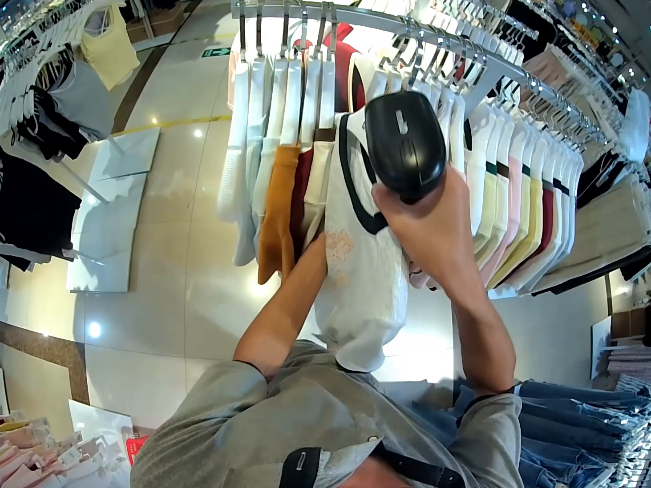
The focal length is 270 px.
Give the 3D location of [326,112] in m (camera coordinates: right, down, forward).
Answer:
(0.002, -0.186, 0.354)

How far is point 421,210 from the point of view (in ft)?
0.695

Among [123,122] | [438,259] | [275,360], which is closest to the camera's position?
[438,259]

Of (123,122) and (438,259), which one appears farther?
(123,122)

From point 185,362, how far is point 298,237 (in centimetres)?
141.2

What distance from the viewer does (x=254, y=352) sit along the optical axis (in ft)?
1.252

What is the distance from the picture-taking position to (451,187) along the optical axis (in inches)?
8.04

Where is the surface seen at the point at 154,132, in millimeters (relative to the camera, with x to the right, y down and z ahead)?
(-1397, -953, 1794)

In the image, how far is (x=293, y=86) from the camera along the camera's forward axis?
32.2 cm

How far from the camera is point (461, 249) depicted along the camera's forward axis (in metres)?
0.210

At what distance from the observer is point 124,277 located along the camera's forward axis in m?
1.419

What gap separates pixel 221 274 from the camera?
1.527 metres

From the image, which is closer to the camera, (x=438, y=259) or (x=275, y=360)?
(x=438, y=259)

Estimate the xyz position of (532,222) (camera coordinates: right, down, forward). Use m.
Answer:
(0.386, -0.048, 0.401)

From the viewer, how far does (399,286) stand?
0.230 meters

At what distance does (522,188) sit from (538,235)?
0.095 m

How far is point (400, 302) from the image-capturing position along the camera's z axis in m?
0.230

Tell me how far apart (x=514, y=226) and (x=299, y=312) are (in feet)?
1.330

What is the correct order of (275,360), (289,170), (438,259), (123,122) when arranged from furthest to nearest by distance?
(123,122)
(275,360)
(289,170)
(438,259)

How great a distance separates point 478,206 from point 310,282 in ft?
0.978

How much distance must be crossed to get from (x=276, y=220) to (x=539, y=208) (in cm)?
46.9

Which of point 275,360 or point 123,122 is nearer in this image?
point 275,360

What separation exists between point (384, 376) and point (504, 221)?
139.6cm
